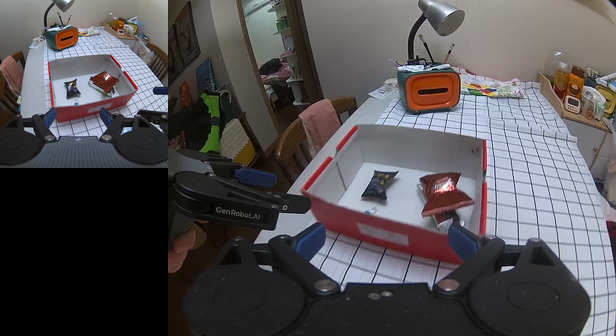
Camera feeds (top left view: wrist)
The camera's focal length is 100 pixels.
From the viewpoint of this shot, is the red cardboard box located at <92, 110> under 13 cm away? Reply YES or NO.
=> NO
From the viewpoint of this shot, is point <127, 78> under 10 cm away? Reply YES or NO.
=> NO
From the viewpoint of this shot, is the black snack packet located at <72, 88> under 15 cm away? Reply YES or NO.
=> NO
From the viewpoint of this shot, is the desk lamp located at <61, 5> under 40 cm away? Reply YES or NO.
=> NO
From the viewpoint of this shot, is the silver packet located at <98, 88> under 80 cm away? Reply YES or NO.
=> YES
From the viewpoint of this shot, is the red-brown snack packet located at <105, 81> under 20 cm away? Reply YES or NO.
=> NO
